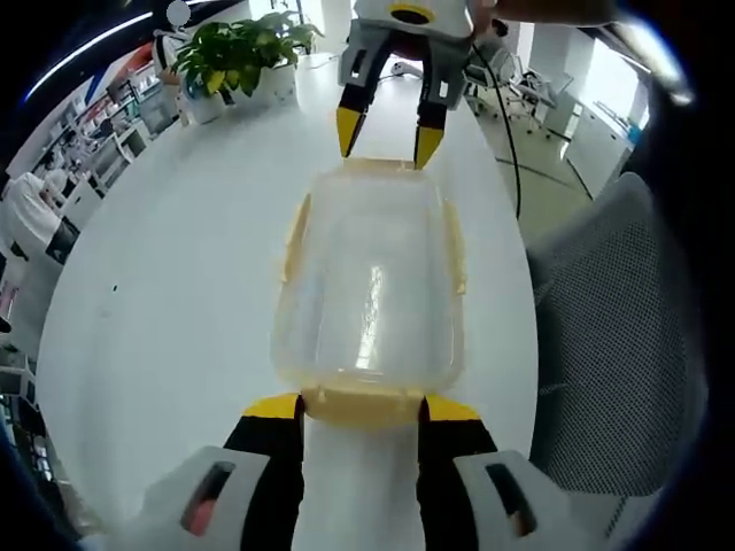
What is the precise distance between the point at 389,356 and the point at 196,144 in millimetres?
693

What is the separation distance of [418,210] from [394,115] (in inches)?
12.84

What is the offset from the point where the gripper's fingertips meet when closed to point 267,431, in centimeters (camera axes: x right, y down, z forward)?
(-3.4, 0.5, -5.0)

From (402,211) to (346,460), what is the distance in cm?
23.6

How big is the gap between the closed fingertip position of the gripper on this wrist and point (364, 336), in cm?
5.9

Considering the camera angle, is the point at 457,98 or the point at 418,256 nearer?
the point at 457,98

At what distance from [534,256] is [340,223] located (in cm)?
22.7

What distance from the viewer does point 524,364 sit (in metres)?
0.184

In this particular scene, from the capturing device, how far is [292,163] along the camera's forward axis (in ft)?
1.113

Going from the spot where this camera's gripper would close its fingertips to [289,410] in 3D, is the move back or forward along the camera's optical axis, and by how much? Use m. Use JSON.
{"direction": "back", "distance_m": 0.033}

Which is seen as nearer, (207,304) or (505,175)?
(207,304)

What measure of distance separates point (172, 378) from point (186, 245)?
7.29 inches

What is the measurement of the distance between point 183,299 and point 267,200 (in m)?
0.171

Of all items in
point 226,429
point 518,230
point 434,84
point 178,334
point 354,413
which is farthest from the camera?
point 518,230

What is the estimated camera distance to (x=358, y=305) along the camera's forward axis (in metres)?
0.194

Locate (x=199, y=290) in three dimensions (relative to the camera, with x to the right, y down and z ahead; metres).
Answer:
(-0.194, 0.009, 0.238)

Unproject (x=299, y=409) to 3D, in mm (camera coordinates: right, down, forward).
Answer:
(-29, 55, 94)

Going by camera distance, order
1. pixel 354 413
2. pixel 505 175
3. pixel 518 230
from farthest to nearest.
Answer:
pixel 505 175 > pixel 518 230 > pixel 354 413

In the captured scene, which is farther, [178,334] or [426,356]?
[178,334]

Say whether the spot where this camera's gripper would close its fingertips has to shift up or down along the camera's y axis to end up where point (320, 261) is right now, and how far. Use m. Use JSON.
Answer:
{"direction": "up", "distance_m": 0.070}

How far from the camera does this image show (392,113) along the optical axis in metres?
0.421

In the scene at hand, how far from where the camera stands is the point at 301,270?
0.213 metres

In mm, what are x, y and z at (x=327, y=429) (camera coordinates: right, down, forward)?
(-30, 119, 170)

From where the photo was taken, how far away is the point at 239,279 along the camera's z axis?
0.242 metres

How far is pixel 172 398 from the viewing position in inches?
6.97

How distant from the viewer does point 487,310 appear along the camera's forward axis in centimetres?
21.3

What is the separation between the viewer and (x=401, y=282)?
0.203m
